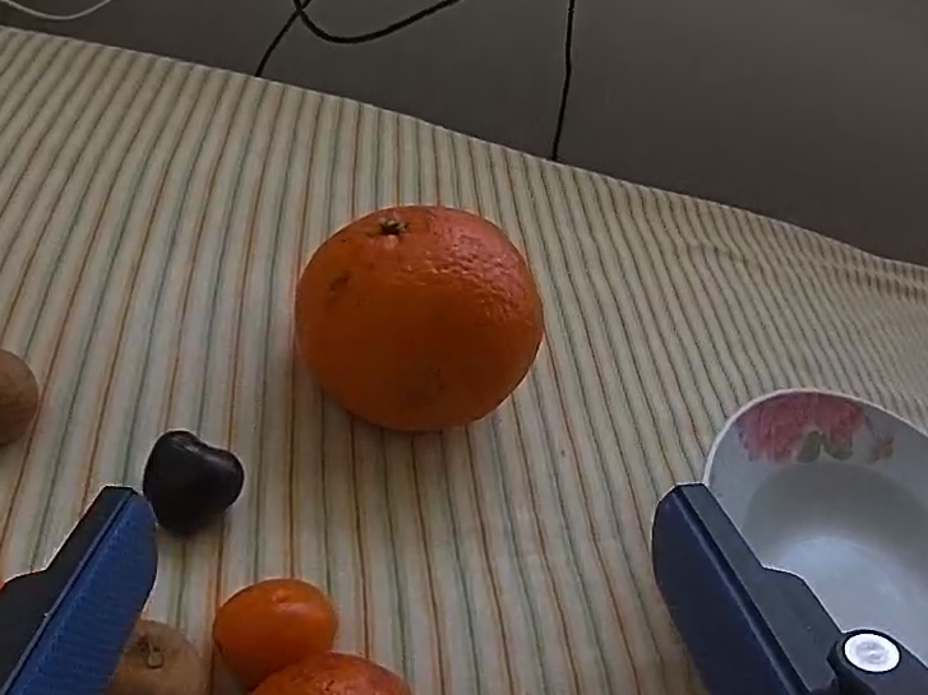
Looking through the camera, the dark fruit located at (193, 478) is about 18 centimeters away.
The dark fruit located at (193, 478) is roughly 2 centimeters across.
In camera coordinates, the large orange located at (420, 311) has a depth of 21 centimeters.
